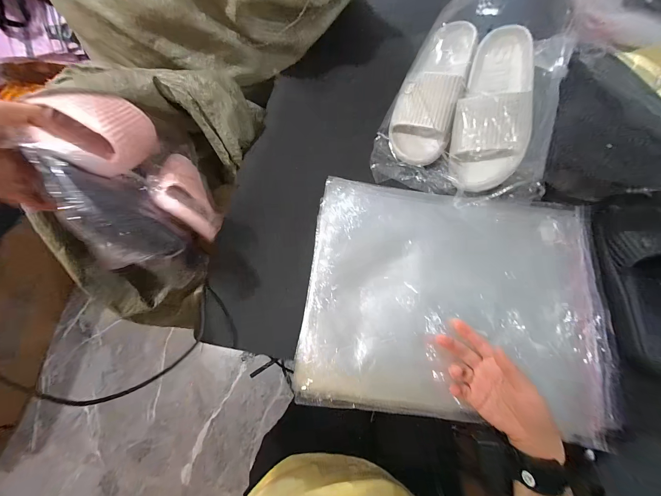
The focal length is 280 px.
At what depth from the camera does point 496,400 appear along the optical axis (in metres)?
0.350

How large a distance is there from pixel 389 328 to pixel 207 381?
987mm

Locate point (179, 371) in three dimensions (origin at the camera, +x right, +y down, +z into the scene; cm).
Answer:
(-57.6, 46.9, 107.5)

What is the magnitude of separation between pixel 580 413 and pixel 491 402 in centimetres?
10.8

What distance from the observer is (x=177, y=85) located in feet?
1.364

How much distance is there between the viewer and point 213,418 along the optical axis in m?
1.064

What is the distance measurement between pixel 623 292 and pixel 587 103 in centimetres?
28.6

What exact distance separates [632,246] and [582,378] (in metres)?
0.213

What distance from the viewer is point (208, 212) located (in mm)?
406

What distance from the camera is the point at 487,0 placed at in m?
0.393

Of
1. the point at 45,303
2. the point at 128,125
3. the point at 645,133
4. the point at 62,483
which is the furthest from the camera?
the point at 45,303

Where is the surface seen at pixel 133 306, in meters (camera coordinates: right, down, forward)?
(-0.370, 0.110, 0.528)

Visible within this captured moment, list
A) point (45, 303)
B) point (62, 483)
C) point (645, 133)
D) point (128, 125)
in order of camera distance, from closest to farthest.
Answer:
point (128, 125) → point (645, 133) → point (62, 483) → point (45, 303)

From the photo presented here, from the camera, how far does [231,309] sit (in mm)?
411

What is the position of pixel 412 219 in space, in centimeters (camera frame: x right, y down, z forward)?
(12.2, -4.3, 42.2)

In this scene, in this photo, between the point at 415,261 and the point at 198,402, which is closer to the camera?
the point at 415,261

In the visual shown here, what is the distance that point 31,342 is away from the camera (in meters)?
1.092

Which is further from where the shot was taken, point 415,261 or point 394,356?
point 415,261

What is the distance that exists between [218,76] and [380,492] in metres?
0.659

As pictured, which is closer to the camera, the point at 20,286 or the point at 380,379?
the point at 380,379

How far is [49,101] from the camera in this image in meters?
0.312

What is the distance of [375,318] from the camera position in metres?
0.387

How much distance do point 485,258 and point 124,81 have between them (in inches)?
21.80
